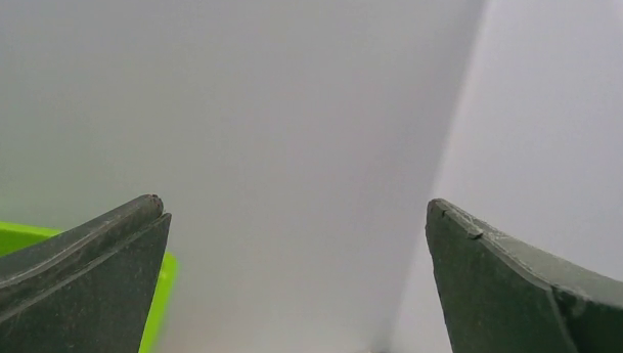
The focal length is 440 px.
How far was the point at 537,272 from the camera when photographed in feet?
0.277

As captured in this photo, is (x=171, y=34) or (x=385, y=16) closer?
(x=171, y=34)

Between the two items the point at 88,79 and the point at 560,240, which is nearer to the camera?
the point at 88,79

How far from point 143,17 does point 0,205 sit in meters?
0.297

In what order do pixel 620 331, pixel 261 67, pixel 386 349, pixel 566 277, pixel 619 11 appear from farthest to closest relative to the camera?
pixel 386 349, pixel 619 11, pixel 261 67, pixel 566 277, pixel 620 331

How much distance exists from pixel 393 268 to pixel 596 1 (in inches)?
25.95

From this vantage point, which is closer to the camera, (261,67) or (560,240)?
(261,67)

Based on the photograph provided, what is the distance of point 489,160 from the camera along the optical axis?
0.930 meters

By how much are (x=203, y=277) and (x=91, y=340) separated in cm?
67.3

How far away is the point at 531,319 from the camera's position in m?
0.078

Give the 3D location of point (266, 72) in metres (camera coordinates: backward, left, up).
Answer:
(-0.670, 0.069, 0.160)

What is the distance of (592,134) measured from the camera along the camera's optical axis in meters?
0.776

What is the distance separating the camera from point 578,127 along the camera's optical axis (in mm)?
795

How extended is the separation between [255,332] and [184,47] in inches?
21.28

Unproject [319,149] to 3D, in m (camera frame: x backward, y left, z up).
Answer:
(-0.786, -0.014, 0.048)

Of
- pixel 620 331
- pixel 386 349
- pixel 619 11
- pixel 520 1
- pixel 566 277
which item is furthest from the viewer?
pixel 386 349

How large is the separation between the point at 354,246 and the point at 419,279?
0.787ft

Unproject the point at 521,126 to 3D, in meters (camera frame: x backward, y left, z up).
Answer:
(-0.878, -0.418, 0.100)

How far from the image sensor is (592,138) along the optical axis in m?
0.775

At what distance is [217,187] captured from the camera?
702 mm

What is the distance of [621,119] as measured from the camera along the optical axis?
74.1 cm

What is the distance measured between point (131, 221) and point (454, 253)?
0.088 meters

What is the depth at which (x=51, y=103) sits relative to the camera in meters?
0.535
